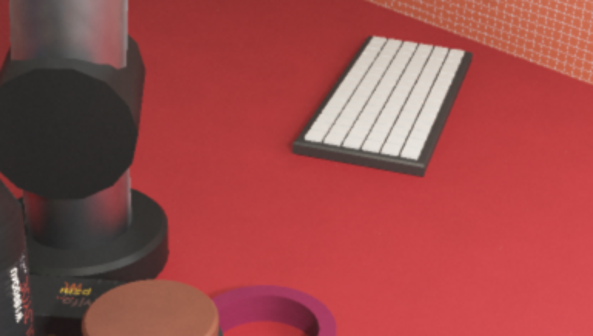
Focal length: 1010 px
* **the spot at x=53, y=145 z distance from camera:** 707 mm
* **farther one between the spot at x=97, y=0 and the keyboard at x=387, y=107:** the keyboard at x=387, y=107
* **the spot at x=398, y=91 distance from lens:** 1079 mm
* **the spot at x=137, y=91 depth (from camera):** 744 mm
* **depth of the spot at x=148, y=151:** 977 mm
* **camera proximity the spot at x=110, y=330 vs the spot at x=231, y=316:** the spot at x=110, y=330
